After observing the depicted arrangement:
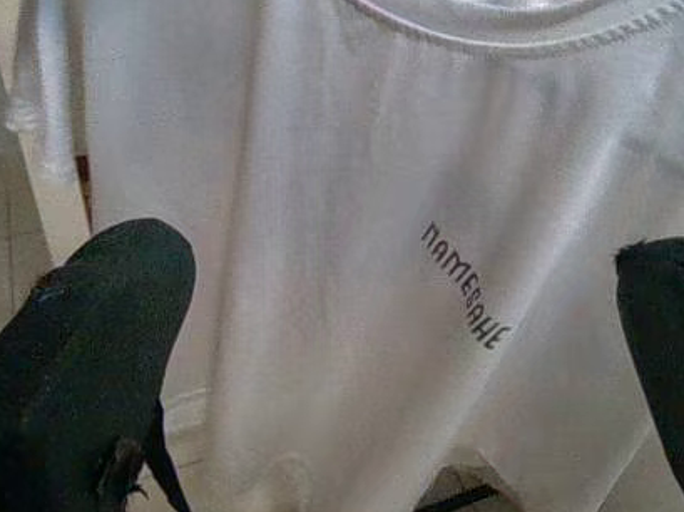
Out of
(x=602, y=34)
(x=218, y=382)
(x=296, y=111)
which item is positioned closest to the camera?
(x=602, y=34)

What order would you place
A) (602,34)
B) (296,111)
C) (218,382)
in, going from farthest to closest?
(218,382) → (296,111) → (602,34)

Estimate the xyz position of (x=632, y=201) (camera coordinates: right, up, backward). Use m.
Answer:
(0.127, 0.024, -0.293)

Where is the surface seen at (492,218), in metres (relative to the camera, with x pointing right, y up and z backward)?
(0.073, 0.018, -0.330)

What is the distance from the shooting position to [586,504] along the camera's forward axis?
404 millimetres

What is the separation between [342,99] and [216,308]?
19.5 cm

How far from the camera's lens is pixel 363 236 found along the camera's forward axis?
387mm

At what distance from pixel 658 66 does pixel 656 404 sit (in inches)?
7.97

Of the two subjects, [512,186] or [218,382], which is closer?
[512,186]

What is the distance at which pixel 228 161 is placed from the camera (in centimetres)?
39.7

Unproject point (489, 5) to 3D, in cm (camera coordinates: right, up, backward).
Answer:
(6.0, 10.1, -26.8)

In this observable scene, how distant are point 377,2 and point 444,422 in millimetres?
240

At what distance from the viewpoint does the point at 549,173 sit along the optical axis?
0.963 ft

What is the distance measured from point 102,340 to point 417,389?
35.3cm

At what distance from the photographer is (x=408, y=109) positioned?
32.1 centimetres

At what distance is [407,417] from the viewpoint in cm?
42.6

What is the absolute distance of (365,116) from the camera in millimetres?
335

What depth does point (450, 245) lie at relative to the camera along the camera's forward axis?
357mm

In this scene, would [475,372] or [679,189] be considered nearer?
[679,189]

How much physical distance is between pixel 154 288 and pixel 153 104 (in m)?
0.323

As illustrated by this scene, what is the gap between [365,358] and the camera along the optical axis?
1.463ft

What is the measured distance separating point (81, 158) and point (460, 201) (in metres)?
0.240

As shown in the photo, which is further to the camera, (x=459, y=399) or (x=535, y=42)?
(x=459, y=399)
